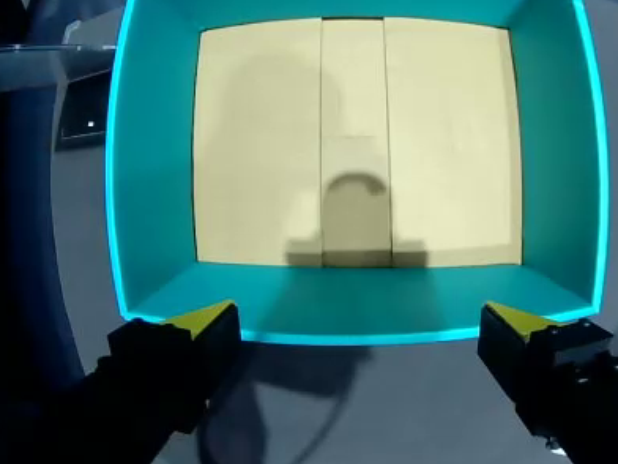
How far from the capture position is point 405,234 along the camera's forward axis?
0.321m

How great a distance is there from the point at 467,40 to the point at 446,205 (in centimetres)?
18.1

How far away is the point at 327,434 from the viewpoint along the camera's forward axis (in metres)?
0.380

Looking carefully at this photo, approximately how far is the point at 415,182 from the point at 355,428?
0.312 metres

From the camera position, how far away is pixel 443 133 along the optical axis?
301mm

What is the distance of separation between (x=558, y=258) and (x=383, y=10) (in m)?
0.294

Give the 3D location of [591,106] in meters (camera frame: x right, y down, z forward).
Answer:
(0.196, -0.084, 0.159)

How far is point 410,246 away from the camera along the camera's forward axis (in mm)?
321

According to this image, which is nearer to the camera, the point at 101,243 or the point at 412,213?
the point at 412,213

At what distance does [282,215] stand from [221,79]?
0.533ft

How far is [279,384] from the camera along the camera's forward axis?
0.377m

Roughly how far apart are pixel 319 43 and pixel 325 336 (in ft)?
0.913

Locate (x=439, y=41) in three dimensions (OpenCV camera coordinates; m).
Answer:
(0.129, -0.196, 0.286)

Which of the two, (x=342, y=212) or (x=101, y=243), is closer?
(x=342, y=212)

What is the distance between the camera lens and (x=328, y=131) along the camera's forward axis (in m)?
0.319

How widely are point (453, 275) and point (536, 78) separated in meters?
0.209

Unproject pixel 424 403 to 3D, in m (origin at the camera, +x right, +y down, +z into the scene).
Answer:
(0.129, 0.214, 0.353)

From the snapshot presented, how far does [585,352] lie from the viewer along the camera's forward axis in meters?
0.056

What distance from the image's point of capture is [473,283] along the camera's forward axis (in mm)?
266

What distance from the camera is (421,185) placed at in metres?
0.312

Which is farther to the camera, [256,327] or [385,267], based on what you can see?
[385,267]
